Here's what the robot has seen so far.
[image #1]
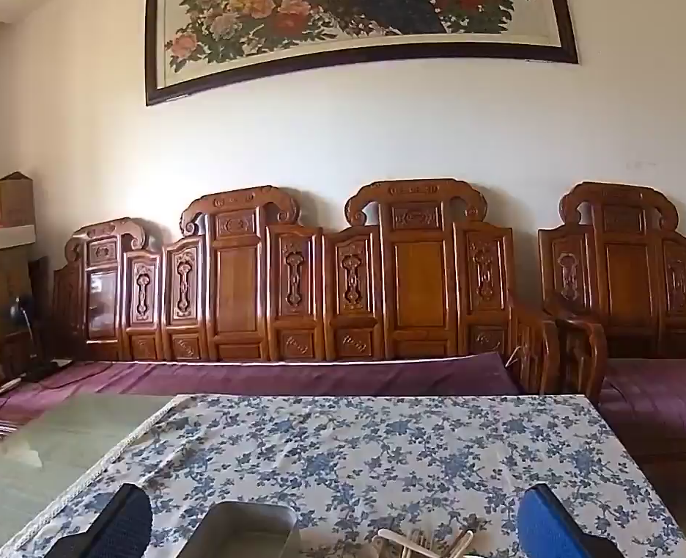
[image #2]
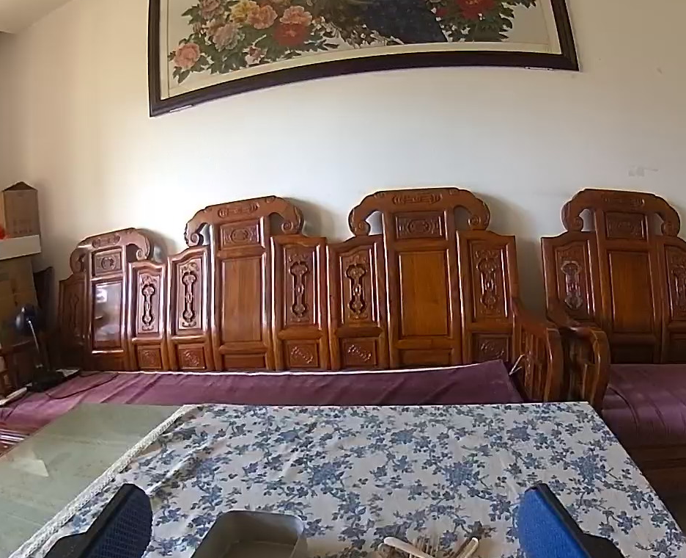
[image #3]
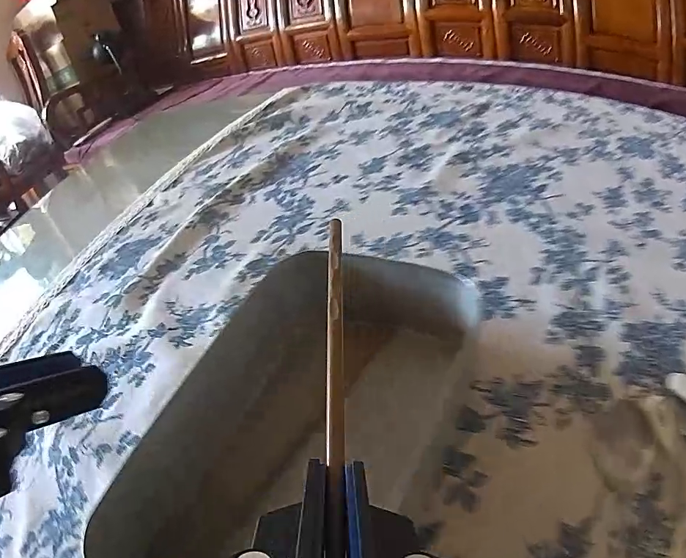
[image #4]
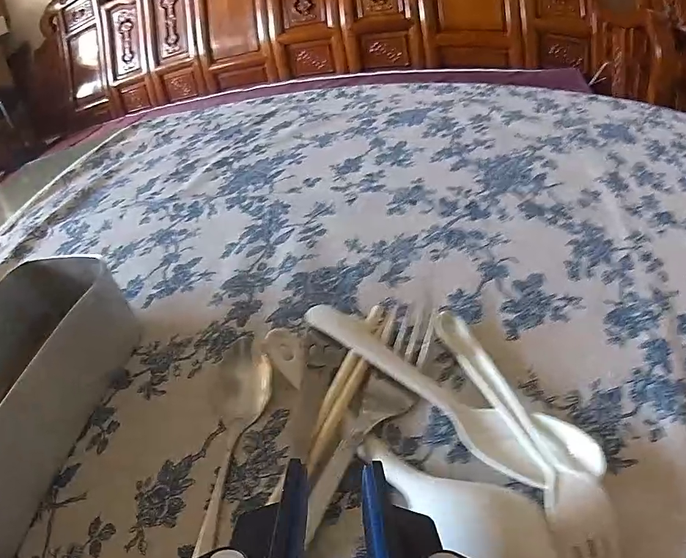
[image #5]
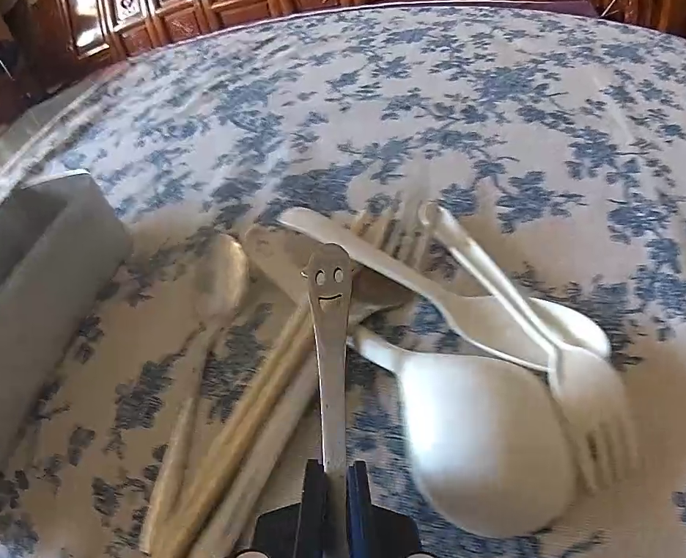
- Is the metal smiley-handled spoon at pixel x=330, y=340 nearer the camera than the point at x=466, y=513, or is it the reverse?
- the point at x=466, y=513
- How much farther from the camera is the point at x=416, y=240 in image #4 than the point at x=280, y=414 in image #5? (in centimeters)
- 13.0 cm
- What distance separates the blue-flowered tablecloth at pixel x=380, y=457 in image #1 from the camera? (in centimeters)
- 72.6 cm
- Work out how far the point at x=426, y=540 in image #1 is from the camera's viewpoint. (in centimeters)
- 50.0 cm
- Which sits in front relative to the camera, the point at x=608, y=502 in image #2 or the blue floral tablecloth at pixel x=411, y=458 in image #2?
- the point at x=608, y=502 in image #2
